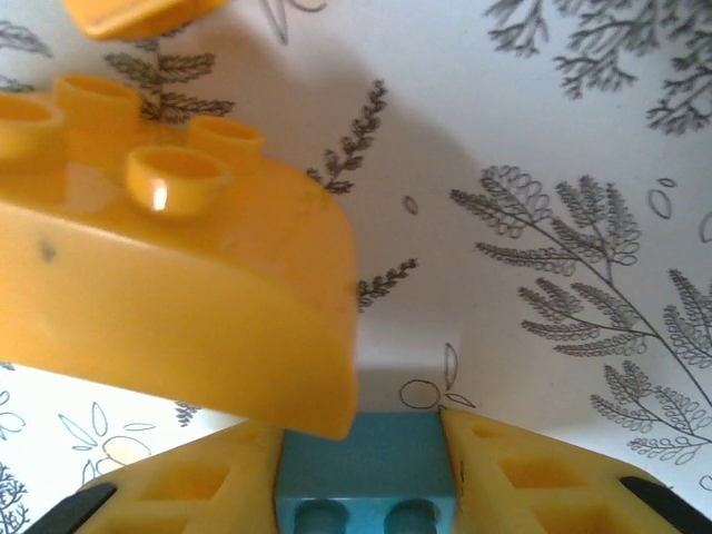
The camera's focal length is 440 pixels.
For this image, determine the depth of the curved orange-yellow lego at pixel (167,300). Report lengths in cm. Round it.
Answer: 4 cm.
Work out how far the blue lego at pixel (367,478) is from the camera's viewpoint. Report lengths in cm. Round it.
Answer: 8 cm.
In this picture, how far from the camera is the point at (183,504) in cm? Round it.
Answer: 6 cm.
the depth at the point at (551,126) in cm? Round it.
Answer: 6 cm.
Looking at this photo, what's the depth of the point at (373,111) in cm? Round it.
Answer: 6 cm.
